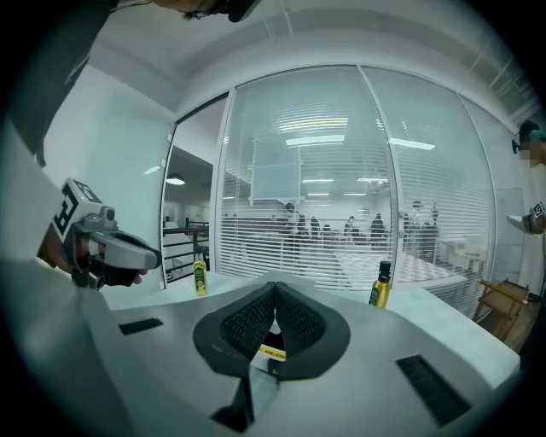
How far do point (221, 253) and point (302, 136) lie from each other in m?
0.930

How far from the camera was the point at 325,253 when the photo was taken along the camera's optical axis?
0.635m

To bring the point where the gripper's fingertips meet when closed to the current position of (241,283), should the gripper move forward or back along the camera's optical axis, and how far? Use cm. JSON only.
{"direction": "forward", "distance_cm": 48.2}

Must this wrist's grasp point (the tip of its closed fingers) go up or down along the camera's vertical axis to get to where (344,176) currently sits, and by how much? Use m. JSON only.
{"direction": "up", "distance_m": 0.277}

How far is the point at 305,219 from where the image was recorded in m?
0.679

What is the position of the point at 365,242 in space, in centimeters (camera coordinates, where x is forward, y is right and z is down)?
(56.6, 45.8, 12.0)

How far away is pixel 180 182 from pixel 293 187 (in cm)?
220.5

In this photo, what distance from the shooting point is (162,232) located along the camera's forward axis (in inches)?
46.57

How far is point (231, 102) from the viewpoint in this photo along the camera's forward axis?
0.844m

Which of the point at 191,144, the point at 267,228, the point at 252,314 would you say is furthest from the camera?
the point at 191,144

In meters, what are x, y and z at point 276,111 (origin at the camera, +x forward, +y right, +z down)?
(0.727, 0.016, -0.733)

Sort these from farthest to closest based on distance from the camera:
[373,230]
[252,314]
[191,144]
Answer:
[191,144] > [373,230] > [252,314]

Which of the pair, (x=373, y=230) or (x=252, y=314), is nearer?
(x=252, y=314)

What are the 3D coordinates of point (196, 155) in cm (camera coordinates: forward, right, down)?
(169.4, -120.0, -97.6)

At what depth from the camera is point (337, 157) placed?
61.7 cm

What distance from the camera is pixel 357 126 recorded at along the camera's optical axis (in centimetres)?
56.6

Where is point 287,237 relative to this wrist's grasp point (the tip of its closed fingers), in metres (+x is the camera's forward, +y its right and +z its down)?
(0.602, 0.081, 0.051)

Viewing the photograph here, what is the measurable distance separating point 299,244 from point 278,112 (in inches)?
34.16

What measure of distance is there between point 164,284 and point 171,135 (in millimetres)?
1767

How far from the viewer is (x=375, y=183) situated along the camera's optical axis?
21.62 inches

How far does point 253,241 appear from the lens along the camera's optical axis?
2.540ft

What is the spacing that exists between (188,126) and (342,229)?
1.970 meters

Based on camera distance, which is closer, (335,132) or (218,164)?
(335,132)

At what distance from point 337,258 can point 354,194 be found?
1.117 ft

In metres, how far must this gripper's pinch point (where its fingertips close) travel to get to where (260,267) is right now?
0.690

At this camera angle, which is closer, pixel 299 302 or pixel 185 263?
pixel 299 302

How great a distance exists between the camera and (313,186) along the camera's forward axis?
2.190ft
